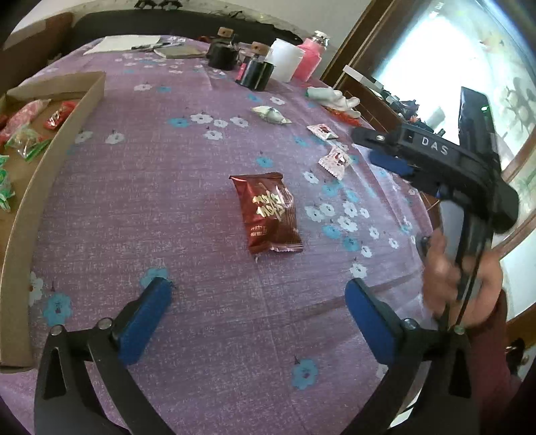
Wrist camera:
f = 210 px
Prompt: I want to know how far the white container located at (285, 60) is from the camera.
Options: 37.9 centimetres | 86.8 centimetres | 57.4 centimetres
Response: 37.9 centimetres

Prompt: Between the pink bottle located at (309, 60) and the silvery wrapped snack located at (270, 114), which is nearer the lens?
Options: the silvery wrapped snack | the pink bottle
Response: the silvery wrapped snack

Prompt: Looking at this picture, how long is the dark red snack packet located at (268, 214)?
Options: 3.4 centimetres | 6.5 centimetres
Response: 6.5 centimetres

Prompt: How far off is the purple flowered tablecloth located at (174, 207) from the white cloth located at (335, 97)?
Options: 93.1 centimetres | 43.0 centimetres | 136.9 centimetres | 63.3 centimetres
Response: 43.0 centimetres

